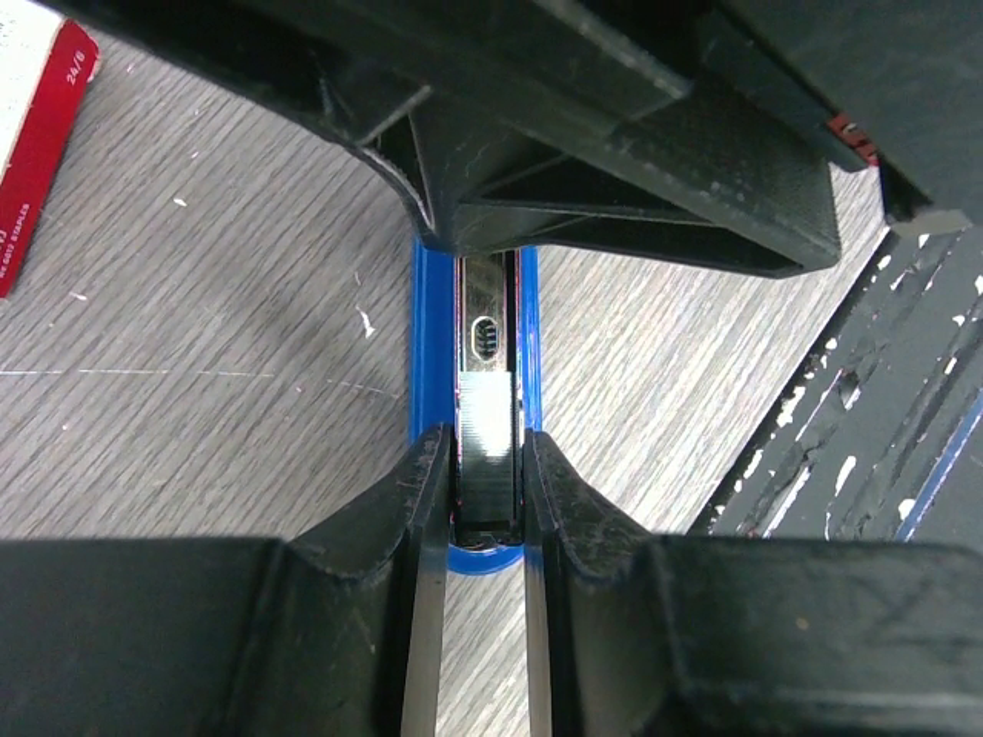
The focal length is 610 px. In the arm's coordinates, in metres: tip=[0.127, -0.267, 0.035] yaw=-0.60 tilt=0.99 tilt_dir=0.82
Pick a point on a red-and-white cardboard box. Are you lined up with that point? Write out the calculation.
Red-and-white cardboard box: pixel (49, 57)
Where the gripper would land if it went straight down: (482, 439)
Offset right in the image ≈ -0.102 m
Offset up in the image ≈ 0.088 m
Image right, in the arm's axes = (cos(yaw), sin(yaw)) = (cos(-0.60), sin(-0.60)) = (0.825, -0.565)
Image up, in the arm's axes = (-sin(yaw), cos(yaw)) = (0.565, 0.825)
Move = offset right × image right + offset up × image up = -0.102 × (0.825, -0.565) + 0.088 × (0.565, 0.825) = (-0.034, 0.130) m
New position = tip + move = (0.127, -0.267) + (-0.034, 0.130) = (0.093, -0.137) m
Distance to move = √((-0.034)² + 0.130²) = 0.134 m
Lined up (within 0.02 m)? 0.134 ≥ 0.02, so no
